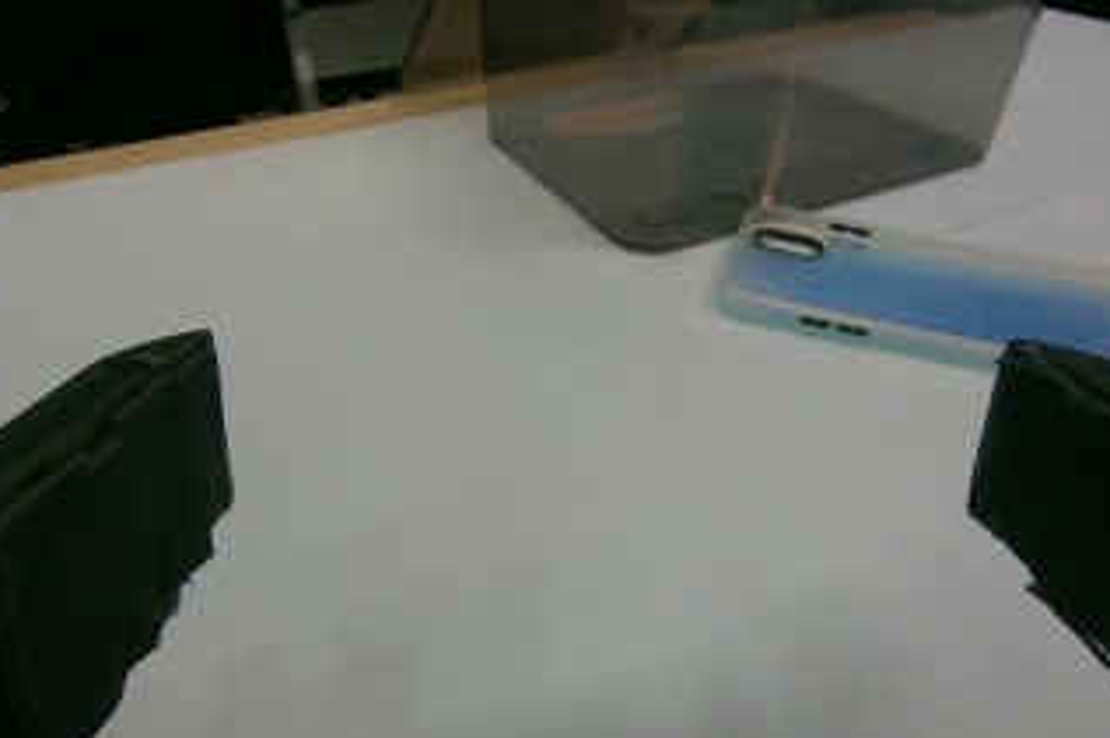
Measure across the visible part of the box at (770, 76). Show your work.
True size ≈ 25.3 cm
Opposite edges: (489, 96), (1017, 59)
Apparent size = √((1017 − 489)² + (96 − 59)²) = 529 px
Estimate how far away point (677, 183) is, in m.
0.306
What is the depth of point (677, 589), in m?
0.191
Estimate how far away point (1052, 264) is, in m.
0.310
